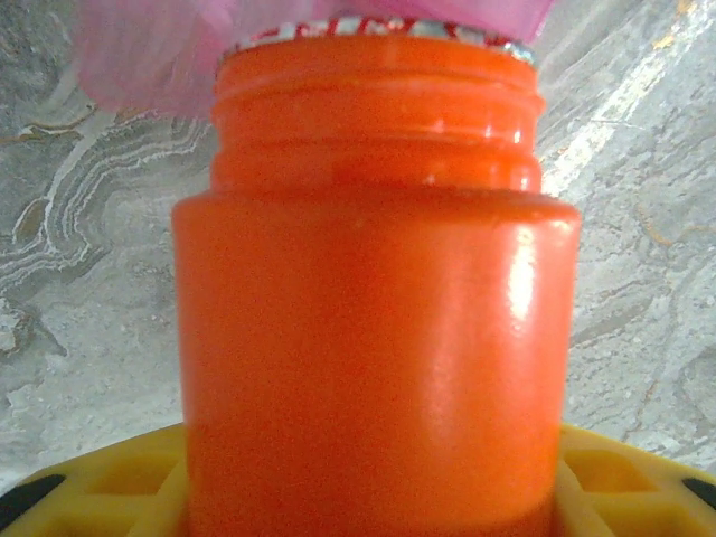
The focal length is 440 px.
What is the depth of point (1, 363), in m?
0.14
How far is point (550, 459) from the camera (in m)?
0.06
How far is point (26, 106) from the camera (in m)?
0.10
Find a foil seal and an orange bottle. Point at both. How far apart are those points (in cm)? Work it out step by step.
Foil seal: at (339, 27), depth ~ 5.2 cm
Orange bottle: at (376, 256), depth ~ 4.9 cm
Gap across the image ~ 2.8 cm
Depth gap = 5.2 - 4.9 = 0.3 cm
Straight-line distance = sqrt(gap across the image**2 + depth gap**2) = sqrt(2.8**2 + 0.3**2) = 2.8 cm
